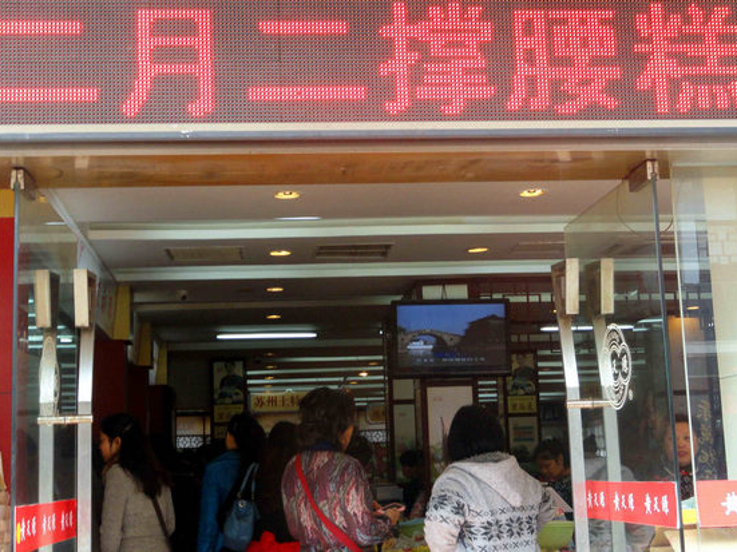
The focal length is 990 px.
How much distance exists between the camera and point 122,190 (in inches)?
199

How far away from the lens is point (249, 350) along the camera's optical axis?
12649mm

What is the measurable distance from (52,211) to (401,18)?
1276mm

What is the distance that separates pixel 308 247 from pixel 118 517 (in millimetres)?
2611

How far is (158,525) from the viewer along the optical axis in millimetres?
4667

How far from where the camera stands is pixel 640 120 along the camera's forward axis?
7.99ft

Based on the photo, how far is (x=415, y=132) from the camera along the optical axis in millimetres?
2372

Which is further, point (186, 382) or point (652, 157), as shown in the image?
point (186, 382)

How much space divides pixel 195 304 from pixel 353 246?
253 cm

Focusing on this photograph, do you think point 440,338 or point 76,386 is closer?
point 76,386

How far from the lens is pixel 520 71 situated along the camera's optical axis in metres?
2.40

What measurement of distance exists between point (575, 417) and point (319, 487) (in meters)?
1.24

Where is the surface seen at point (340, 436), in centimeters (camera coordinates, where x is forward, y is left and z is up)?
(416, 12, -67)

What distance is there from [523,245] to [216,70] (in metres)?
4.76

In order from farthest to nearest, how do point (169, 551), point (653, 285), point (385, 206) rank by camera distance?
1. point (385, 206)
2. point (169, 551)
3. point (653, 285)

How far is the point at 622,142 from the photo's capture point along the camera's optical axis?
248cm

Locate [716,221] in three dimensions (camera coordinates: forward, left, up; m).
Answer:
(2.81, -0.98, 0.15)

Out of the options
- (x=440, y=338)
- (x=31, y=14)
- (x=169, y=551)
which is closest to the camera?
(x=31, y=14)

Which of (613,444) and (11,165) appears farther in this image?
(613,444)

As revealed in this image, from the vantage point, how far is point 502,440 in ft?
11.4

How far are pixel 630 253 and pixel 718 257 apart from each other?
245 millimetres

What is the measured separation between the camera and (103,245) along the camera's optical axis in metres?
6.31

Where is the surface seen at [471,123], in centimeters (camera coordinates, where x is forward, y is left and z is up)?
(238, -25, 37)
